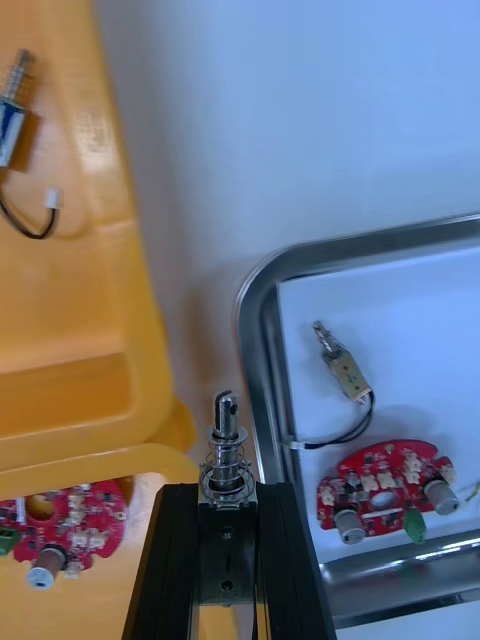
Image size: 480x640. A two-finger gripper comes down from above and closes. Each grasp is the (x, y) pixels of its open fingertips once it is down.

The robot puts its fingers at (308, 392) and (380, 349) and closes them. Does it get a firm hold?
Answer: Yes

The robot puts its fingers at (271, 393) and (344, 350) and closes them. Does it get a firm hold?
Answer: No

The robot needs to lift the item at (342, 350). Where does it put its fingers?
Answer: [[313, 380], [367, 348]]

